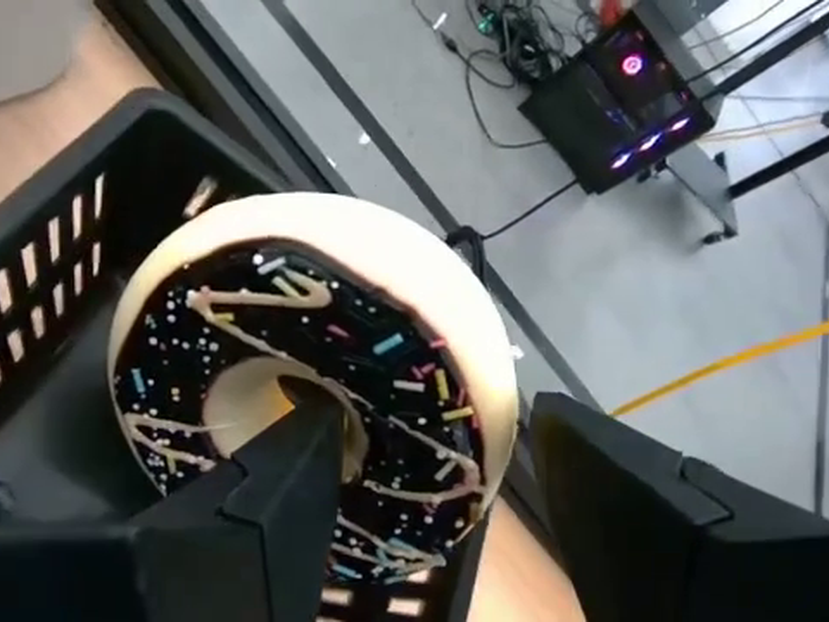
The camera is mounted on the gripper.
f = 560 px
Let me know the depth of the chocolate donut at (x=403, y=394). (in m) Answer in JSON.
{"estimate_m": 0.096}
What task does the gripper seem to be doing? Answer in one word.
Grasping
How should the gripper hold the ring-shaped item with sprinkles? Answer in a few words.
Gently, by its thick rim
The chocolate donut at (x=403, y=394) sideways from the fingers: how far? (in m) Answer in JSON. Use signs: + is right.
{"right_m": -0.007}
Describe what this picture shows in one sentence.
A toy-like chocolate donut with sprinkles and icing drizzle sits between dark gripper jaws over a black slotted basket, with a computer tower and cables on the grey floor in the background.
